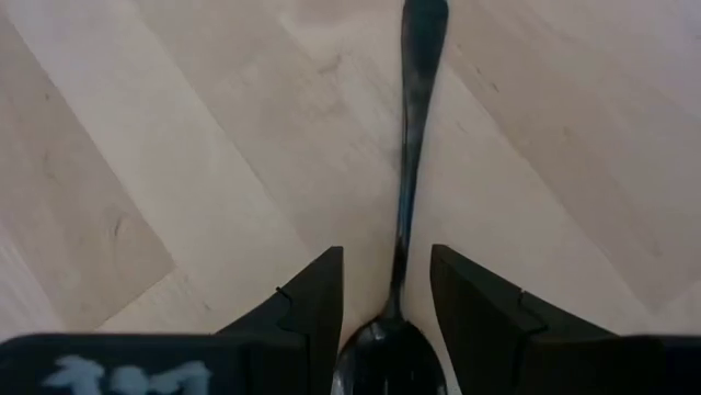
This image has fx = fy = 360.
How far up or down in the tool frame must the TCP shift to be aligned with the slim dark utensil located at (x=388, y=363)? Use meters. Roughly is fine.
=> 0.05 down
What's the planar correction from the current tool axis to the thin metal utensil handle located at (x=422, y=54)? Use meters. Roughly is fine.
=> 0.02 right; 0.06 up
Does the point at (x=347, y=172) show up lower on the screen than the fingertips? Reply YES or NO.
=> NO.
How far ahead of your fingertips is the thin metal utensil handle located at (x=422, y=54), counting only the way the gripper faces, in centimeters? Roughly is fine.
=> 7
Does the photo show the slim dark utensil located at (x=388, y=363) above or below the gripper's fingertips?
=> Below.
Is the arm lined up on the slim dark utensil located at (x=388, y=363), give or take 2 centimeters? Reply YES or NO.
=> NO.
